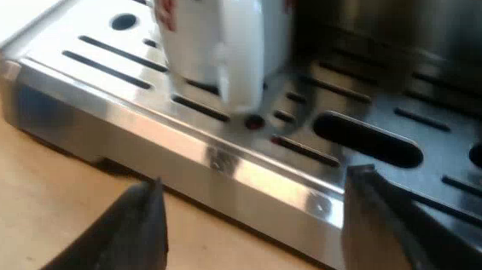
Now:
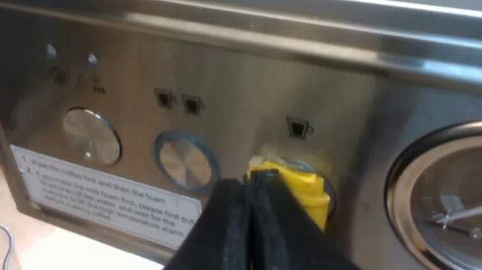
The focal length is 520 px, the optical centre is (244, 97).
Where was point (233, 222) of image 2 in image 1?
on the gripper
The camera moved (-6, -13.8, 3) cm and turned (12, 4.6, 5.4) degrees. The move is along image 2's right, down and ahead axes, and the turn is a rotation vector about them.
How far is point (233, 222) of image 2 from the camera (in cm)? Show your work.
Match in image 1: it moves with the camera, so can't triangulate
Estimated depth ≈ 9.3 cm
